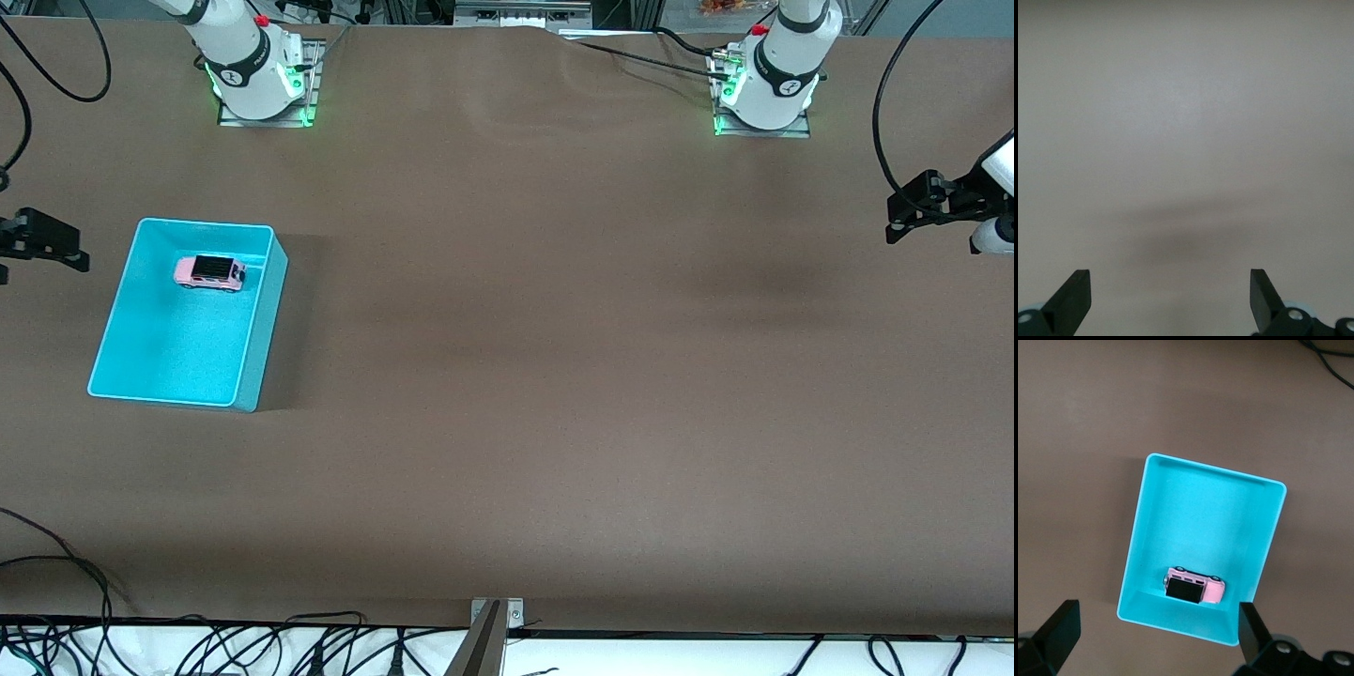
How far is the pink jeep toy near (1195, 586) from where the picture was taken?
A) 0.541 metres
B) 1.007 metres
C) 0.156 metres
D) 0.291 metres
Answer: A)
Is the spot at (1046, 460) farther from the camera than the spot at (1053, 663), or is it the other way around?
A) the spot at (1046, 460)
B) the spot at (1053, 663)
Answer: A)
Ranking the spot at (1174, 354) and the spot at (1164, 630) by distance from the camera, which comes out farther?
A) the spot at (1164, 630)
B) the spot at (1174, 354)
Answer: A)
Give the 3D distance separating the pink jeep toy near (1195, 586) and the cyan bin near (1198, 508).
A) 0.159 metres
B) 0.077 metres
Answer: A)
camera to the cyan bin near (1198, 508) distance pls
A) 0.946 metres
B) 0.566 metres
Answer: B)
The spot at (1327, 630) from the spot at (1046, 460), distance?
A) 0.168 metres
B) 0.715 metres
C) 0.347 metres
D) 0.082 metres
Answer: B)
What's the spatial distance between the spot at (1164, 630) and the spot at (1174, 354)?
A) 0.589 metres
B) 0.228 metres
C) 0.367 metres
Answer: A)
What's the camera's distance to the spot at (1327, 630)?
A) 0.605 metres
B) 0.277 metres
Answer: A)
